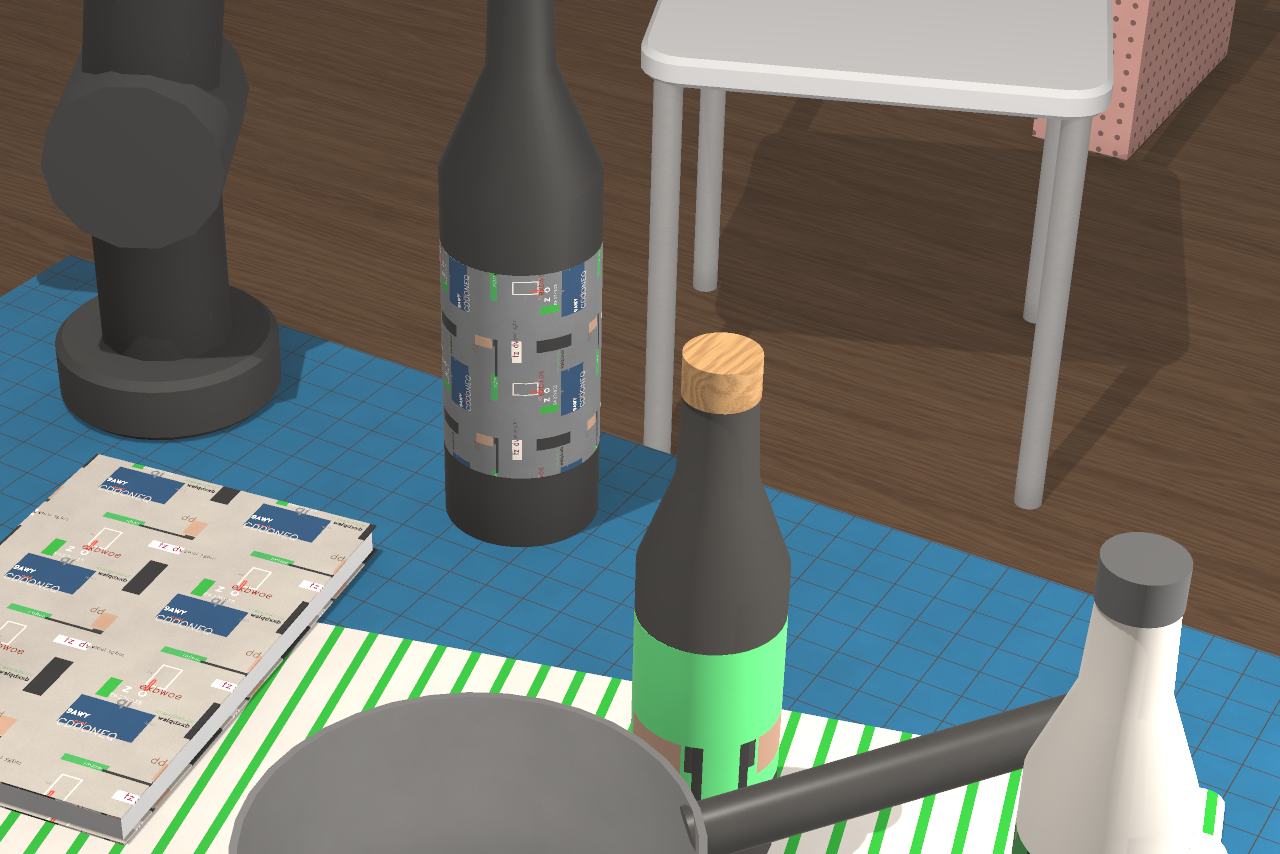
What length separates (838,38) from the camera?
2.357 metres

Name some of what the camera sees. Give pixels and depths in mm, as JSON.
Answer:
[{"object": "book", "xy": [147, 632], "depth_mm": 1118}]

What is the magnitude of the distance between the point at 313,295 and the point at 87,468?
1.633 metres

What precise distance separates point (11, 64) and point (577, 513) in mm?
2357

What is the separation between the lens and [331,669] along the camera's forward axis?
1122 millimetres

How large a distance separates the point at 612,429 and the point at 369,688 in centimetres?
152.0

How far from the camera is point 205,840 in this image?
1025mm

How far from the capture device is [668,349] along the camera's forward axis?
8.156 ft

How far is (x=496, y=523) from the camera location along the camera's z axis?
1.204 m

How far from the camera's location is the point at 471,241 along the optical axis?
1127 mm

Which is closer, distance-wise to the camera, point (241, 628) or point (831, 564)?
point (241, 628)

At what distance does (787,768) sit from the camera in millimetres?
1072

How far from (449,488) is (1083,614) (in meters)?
0.310

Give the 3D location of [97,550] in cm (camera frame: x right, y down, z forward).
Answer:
(-25.4, 5.8, 117.0)

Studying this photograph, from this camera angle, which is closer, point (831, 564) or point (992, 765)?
point (992, 765)

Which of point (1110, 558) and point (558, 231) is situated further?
point (558, 231)

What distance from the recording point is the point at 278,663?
44.23 inches

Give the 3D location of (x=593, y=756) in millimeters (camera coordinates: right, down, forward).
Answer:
(-18, 126, 956)
